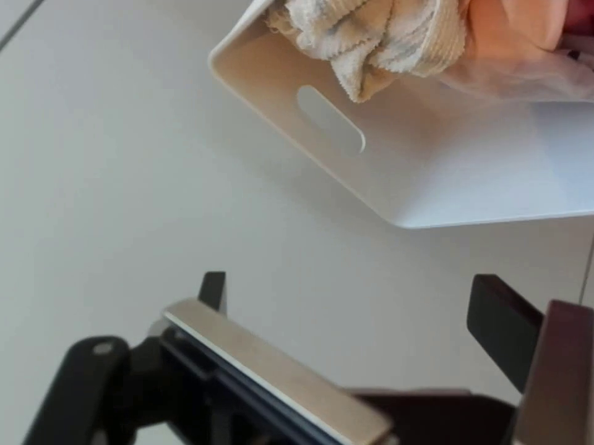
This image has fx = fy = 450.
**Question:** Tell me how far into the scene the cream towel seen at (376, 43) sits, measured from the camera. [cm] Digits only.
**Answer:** 33.7

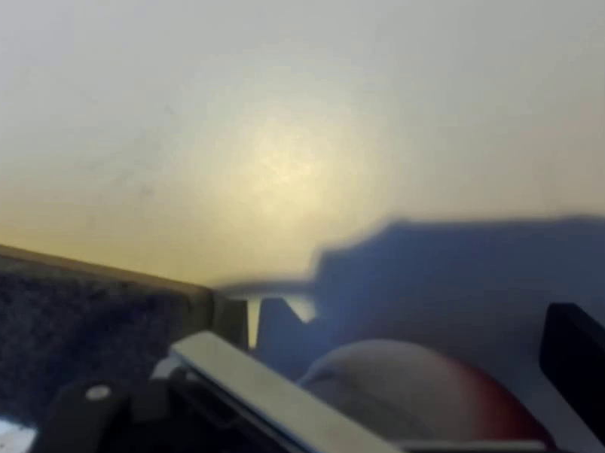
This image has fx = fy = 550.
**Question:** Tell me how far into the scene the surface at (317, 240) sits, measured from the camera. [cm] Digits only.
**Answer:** 17.3

